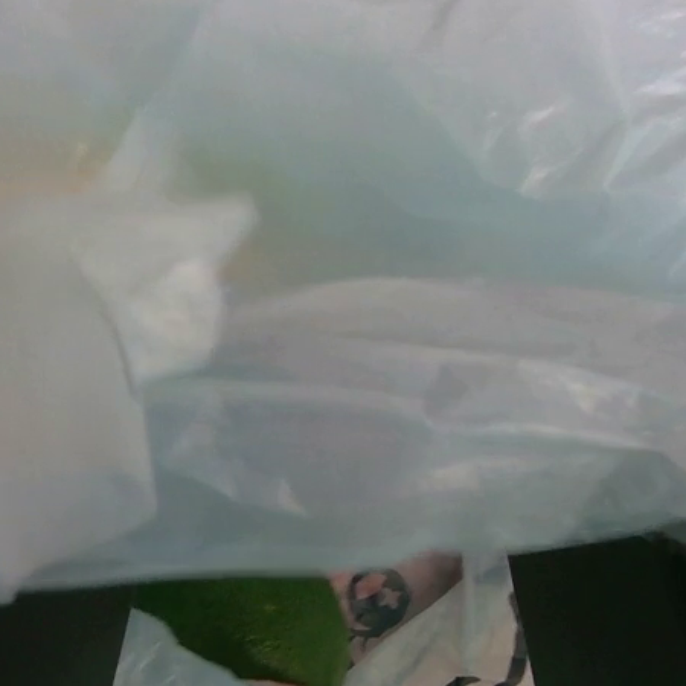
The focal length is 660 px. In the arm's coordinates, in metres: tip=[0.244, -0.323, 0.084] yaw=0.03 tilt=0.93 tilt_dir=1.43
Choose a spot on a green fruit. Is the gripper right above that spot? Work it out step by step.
Green fruit: pixel (262, 613)
Spot straight below the gripper: (324, 419)
Error right in the picture ~ -0.011 m
Error up in the picture ~ -0.053 m
Picture right, in the arm's axes = (cos(yaw), sin(yaw)) = (cos(0.03), sin(0.03)) = (1.000, 0.030)
Picture up, in the arm's axes = (-sin(yaw), cos(yaw)) = (-0.030, 1.000)
Move = error right * picture right + error up * picture up = -0.011 * (1.000, 0.030) + (-0.053) * (-0.030, 1.000) = (-0.009, -0.053) m
Target = tip + move = (0.244, -0.323) + (-0.009, -0.053) = (0.235, -0.376) m
Length of the move = sqrt((-0.009)**2 + (-0.053)**2) = 0.054 m
Lined up (within 0.02 m)? 0.054 >= 0.02, so no
